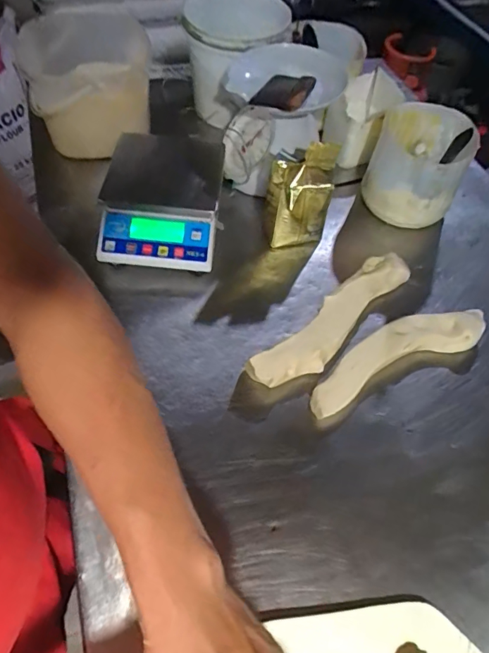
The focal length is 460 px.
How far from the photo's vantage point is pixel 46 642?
1.792 ft

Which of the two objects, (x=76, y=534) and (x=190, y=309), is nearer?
(x=76, y=534)

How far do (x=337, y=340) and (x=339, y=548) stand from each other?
0.273 m

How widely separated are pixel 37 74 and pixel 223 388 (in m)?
0.622

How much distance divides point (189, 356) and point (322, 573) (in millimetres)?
318

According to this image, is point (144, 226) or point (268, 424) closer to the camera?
point (268, 424)

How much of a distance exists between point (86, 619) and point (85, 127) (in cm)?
75.5

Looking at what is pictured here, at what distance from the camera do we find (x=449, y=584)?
0.498 m

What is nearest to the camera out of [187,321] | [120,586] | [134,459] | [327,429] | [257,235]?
[134,459]

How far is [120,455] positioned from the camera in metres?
0.294

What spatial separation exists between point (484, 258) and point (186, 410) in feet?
1.873

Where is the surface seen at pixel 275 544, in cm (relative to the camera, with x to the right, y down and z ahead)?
(3.5, 24.8, 52.4)

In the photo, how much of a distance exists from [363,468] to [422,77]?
2.379 metres

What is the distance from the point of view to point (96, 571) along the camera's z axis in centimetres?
49.8

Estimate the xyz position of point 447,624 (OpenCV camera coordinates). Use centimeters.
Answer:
(20.9, 30.7, 47.4)

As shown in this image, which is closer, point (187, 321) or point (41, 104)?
point (187, 321)

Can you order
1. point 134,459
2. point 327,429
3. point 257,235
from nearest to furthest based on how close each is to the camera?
point 134,459, point 327,429, point 257,235

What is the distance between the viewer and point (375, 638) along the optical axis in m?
0.463

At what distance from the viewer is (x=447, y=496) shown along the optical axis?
0.552m

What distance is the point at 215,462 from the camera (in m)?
0.569

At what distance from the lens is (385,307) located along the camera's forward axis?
2.387 ft

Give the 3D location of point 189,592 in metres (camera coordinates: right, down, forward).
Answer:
(-0.033, 0.158, 0.272)

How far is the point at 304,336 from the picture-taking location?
653 millimetres
